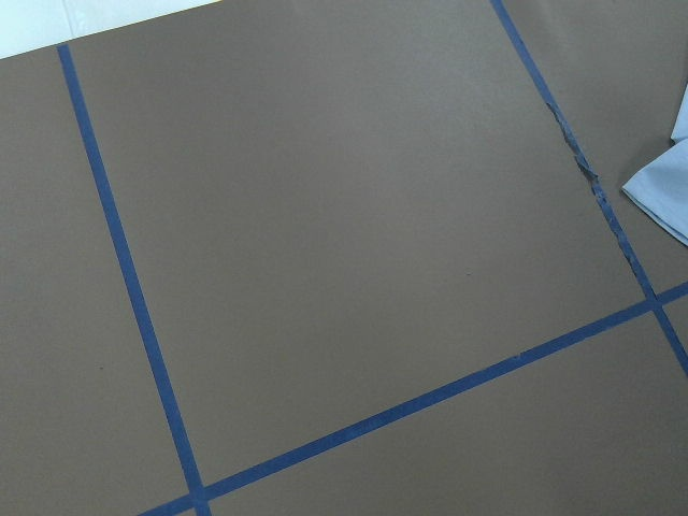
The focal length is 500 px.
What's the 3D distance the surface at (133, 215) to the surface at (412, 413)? around 275mm
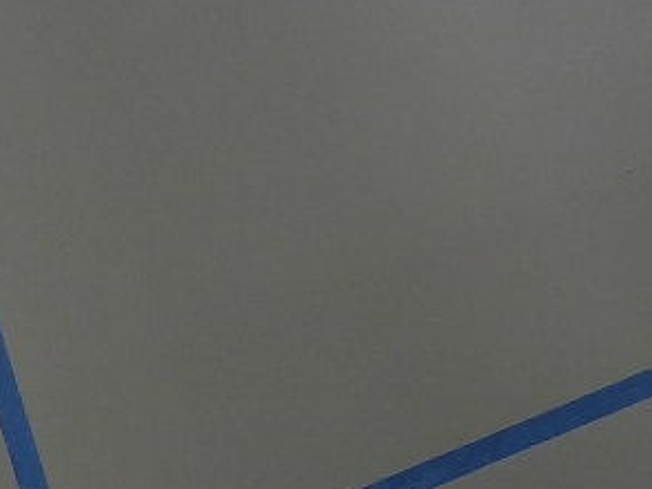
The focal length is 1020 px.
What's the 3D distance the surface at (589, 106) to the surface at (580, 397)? around 118mm
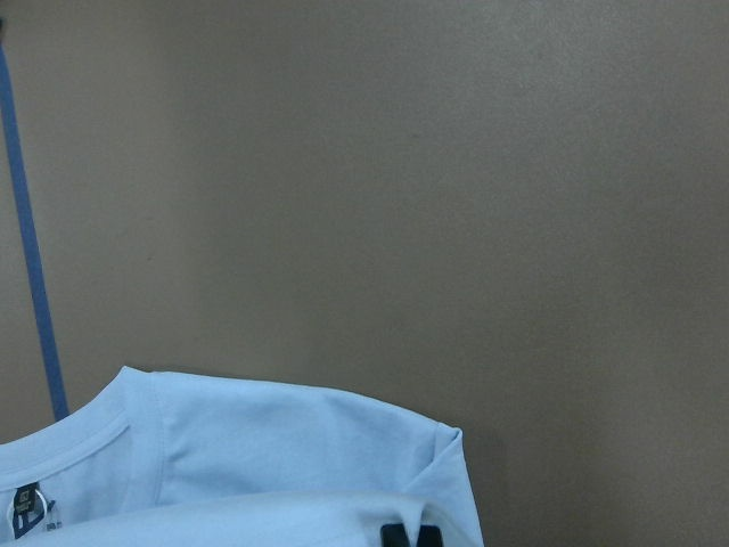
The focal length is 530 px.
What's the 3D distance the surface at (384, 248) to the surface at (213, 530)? around 134mm
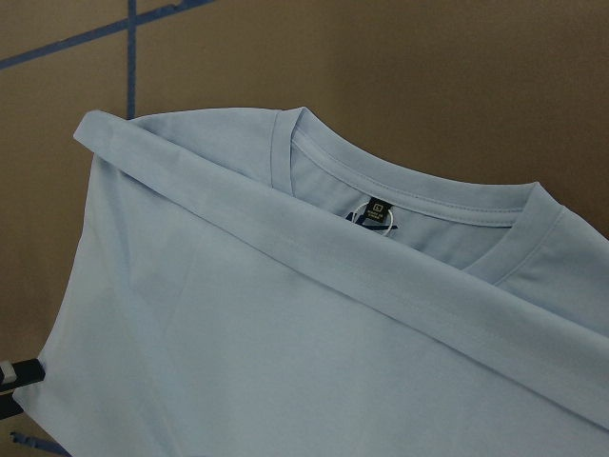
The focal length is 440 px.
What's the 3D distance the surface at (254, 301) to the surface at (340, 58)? around 187mm
